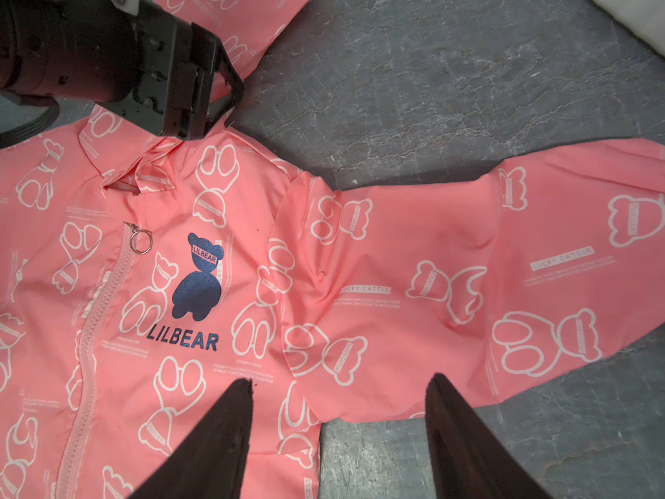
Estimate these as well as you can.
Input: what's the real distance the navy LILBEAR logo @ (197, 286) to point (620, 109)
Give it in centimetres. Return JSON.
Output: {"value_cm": 37.4}
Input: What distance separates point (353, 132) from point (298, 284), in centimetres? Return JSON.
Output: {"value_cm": 13.8}
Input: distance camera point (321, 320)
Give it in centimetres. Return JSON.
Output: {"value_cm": 21.6}
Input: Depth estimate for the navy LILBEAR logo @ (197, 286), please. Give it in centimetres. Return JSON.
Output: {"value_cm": 23.8}
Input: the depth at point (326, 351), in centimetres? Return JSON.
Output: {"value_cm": 20.5}
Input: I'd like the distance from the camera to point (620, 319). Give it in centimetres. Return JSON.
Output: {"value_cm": 18.8}
